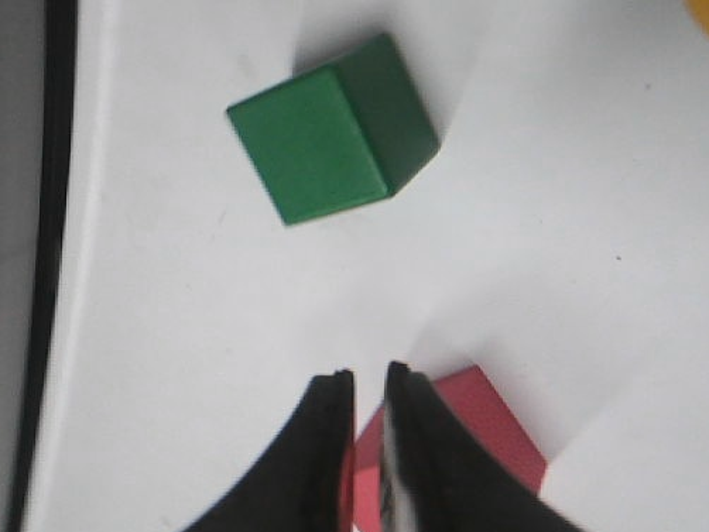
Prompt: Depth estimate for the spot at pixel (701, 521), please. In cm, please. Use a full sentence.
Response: In this image, the depth of the spot at pixel (701, 521) is roughly 27.6 centimetres.

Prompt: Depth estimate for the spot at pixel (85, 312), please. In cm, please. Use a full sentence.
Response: In this image, the depth of the spot at pixel (85, 312) is roughly 40.5 centimetres.

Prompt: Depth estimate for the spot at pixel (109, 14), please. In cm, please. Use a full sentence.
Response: In this image, the depth of the spot at pixel (109, 14) is roughly 29.3 centimetres.

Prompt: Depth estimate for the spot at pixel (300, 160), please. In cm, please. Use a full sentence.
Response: In this image, the depth of the spot at pixel (300, 160) is roughly 22.6 centimetres.

